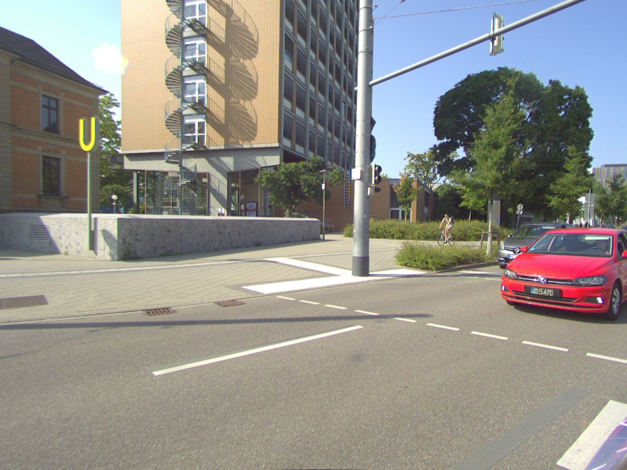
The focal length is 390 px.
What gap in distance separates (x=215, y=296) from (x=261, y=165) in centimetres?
2887

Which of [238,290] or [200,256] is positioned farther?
[200,256]

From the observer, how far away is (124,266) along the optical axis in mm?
11333

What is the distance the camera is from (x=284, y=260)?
13.5 meters

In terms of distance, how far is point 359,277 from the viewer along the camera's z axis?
10.9 m

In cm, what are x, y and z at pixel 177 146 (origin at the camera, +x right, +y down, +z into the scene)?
(-1329, -832, 3826)

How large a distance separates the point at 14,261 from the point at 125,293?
617cm

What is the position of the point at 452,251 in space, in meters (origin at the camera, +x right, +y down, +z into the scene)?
(5.04, 0.58, 14.02)

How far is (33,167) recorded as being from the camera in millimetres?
26589

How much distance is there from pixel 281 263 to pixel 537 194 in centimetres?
3936

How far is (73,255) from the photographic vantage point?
43.5ft

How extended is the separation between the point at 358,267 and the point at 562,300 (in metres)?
5.64

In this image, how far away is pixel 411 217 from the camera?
119 ft

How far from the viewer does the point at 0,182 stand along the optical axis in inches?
944

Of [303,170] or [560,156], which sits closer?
[303,170]

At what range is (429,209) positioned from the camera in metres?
47.1

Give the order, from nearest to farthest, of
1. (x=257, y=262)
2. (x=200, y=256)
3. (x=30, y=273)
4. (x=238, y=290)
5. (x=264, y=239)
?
(x=238, y=290) < (x=30, y=273) < (x=257, y=262) < (x=200, y=256) < (x=264, y=239)

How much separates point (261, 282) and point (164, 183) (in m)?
29.3

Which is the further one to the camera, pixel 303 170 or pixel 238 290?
pixel 303 170

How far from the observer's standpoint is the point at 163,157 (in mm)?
39119

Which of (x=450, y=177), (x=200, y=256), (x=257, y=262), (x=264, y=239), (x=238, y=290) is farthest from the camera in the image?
(x=264, y=239)

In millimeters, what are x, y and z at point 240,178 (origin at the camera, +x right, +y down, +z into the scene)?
(-8200, -6204, 44040)

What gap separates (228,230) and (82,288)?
885cm
